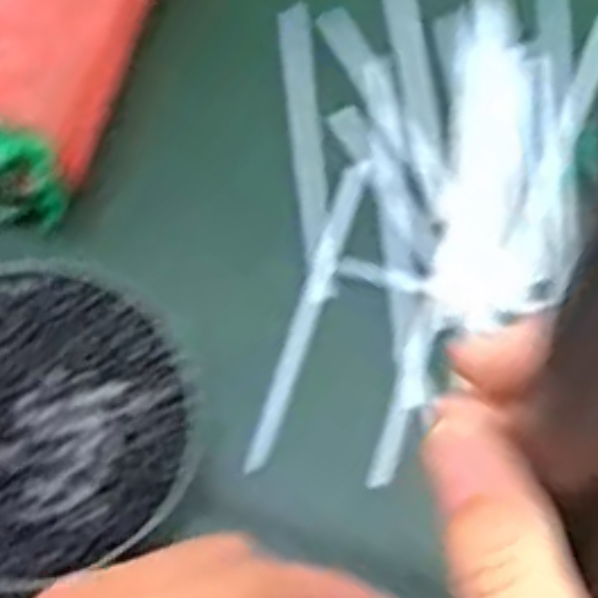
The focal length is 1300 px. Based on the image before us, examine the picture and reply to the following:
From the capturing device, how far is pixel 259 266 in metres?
0.474

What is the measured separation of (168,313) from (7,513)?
0.301 ft

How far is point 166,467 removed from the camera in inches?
16.47

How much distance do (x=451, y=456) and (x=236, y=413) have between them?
194 mm

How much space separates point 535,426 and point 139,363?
0.708ft

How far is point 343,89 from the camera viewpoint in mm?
506

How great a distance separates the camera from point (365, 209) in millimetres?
480

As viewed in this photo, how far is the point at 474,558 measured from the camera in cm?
24.3

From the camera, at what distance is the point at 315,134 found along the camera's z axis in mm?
498

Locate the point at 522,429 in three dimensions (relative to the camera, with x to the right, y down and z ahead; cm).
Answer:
(4.2, 2.5, 24.8)

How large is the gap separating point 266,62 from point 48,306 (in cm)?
13.8

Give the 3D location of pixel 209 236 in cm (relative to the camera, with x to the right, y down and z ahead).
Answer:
(-3.3, -2.3, 48.0)

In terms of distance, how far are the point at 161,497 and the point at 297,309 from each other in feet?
0.297

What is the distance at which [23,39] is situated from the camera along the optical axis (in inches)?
18.14

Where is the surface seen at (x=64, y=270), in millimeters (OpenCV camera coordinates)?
(-83, -10, 455)

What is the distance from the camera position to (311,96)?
1.660 feet

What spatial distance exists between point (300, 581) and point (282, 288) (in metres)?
0.140

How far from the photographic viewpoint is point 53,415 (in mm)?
434
